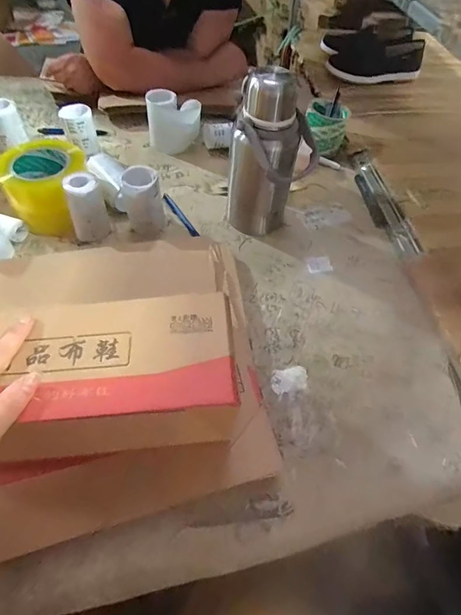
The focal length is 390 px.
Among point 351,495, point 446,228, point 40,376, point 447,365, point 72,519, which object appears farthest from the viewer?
point 446,228

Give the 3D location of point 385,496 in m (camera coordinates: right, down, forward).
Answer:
(0.175, 0.212, 0.449)

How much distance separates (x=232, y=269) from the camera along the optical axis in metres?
0.56

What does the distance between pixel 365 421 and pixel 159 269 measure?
13.14 inches

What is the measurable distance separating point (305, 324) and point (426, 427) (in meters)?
0.20

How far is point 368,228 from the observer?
678 mm

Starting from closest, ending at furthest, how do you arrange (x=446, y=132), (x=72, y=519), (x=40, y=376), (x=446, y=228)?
(x=40, y=376), (x=72, y=519), (x=446, y=228), (x=446, y=132)

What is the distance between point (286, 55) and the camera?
121.7 centimetres

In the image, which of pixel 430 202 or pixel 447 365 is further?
pixel 430 202

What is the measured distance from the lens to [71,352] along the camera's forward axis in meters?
0.34

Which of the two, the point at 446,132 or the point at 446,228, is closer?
the point at 446,228

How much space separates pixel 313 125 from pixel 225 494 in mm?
689

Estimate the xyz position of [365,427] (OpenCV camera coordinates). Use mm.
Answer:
(166, 145, 483)

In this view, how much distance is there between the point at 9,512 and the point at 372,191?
2.320ft

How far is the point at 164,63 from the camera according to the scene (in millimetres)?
889

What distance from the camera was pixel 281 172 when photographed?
0.55 m

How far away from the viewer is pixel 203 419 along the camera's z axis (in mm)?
427

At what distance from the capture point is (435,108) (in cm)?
93.2

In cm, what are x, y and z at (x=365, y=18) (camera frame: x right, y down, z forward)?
(48.1, -103.3, 128.4)

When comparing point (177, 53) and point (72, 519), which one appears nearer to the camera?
point (72, 519)

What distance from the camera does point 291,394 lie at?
1.643 ft

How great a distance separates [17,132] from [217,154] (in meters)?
0.37

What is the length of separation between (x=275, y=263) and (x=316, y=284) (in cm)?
7.2
